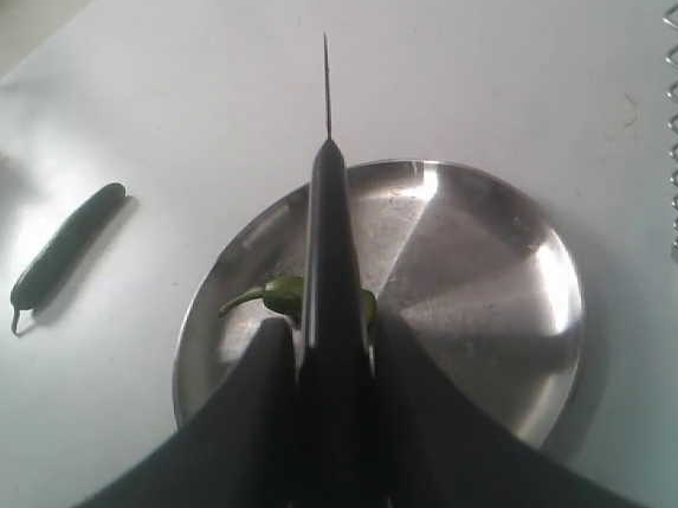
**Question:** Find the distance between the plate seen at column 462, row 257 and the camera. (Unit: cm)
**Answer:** 38.3cm

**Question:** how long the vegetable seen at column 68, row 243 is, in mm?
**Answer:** 148mm

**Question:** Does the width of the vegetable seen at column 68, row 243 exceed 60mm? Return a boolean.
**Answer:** false

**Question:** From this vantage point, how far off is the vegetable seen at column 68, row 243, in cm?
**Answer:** 54.4cm

